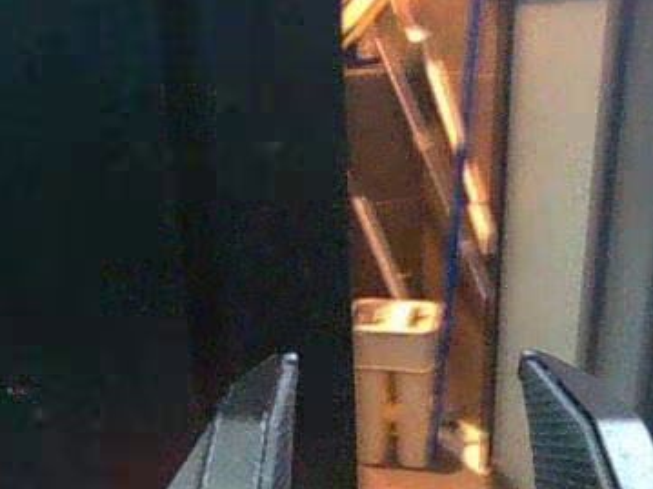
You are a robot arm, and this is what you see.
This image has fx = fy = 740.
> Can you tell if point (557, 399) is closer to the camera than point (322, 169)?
yes
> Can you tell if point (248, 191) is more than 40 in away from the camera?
no
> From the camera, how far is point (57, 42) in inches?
16.3 in
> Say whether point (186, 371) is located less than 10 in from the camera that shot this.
no
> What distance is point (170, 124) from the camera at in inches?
17.9 in
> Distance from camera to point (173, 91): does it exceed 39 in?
no
